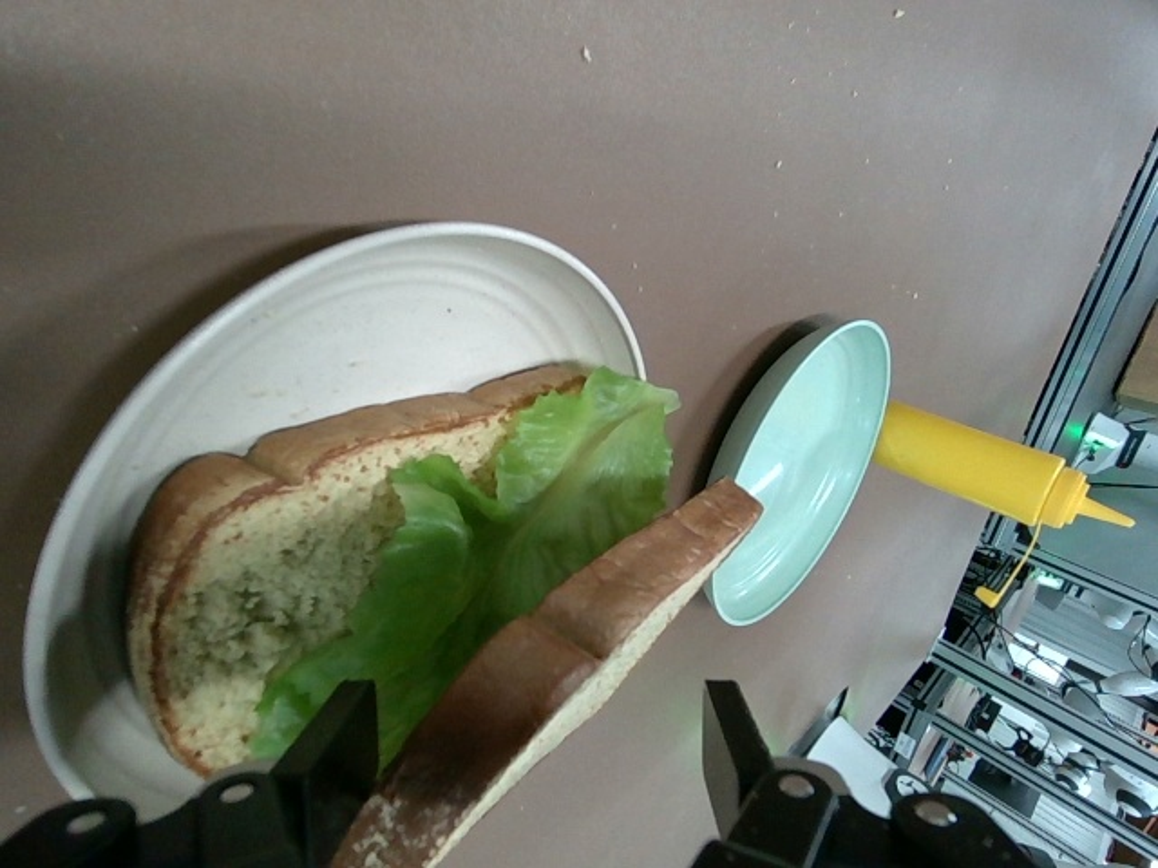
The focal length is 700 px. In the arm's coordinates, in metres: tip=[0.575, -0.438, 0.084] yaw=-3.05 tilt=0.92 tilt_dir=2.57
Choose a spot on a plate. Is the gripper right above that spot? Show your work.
Plate: pixel (400, 308)
Going straight down, the gripper lands at: (394, 579)
Gap right in the picture ≈ 0.032 m
Gap up in the picture ≈ 0.065 m
Picture right, in the arm's axes = (cos(yaw), sin(yaw)) = (cos(-3.05), sin(-3.05)) = (-0.996, -0.091)
Picture up, in the arm's axes = (-sin(yaw), cos(yaw)) = (0.091, -0.996)
Move = gap right × picture right + gap up × picture up = 0.032 × (-0.996, -0.091) + 0.065 × (0.091, -0.996) = (-0.026, -0.068) m
Target = tip + move = (0.575, -0.438) + (-0.026, -0.068) = (0.549, -0.506) m
Length of the move = √((-0.026)² + (-0.068)²) = 0.073 m
Lined up (within 0.02 m)? 0.073 ≥ 0.02, so no
